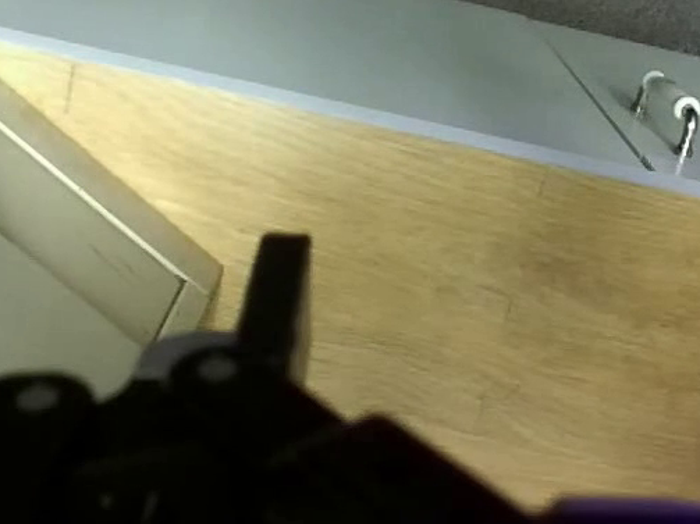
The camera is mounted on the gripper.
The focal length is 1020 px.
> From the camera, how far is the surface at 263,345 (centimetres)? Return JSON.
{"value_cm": 13}
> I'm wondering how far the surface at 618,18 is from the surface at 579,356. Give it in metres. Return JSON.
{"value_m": 0.92}
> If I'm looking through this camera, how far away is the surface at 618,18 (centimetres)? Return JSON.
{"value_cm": 135}
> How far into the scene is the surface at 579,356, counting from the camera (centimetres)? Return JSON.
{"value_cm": 55}
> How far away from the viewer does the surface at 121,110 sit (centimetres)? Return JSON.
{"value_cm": 51}
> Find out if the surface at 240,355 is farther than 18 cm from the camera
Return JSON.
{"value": false}
